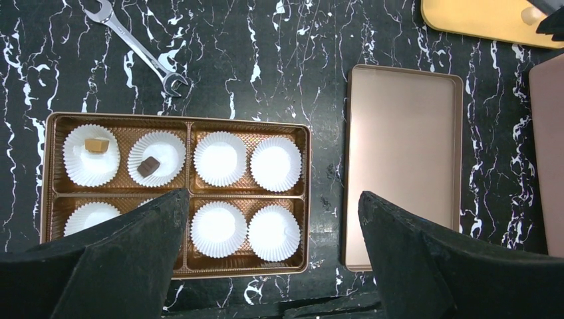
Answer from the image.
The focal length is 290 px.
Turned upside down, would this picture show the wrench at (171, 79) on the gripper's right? yes
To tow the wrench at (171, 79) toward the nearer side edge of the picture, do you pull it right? no
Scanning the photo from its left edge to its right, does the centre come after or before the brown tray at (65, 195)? after
